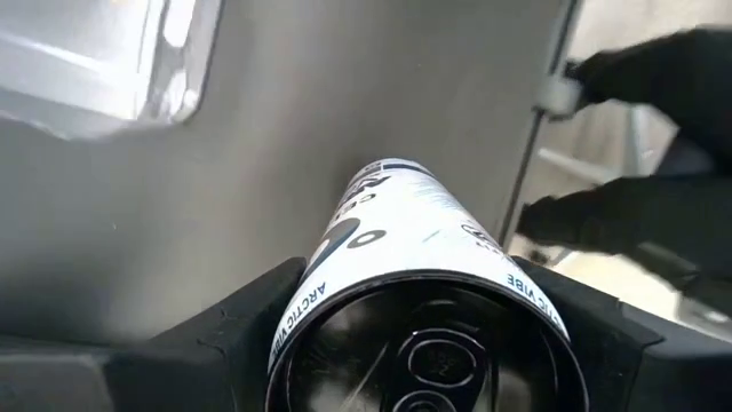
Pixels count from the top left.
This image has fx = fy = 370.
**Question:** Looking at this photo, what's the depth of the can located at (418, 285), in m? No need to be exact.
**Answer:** Approximately 0.07 m.

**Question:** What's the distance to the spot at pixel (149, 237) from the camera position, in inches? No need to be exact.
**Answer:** 10 in, roughly.

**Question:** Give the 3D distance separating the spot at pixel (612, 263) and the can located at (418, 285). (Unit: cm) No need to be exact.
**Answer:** About 157 cm.

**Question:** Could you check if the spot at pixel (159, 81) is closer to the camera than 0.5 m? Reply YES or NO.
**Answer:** YES

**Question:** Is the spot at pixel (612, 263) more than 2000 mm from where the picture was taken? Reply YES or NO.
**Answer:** NO

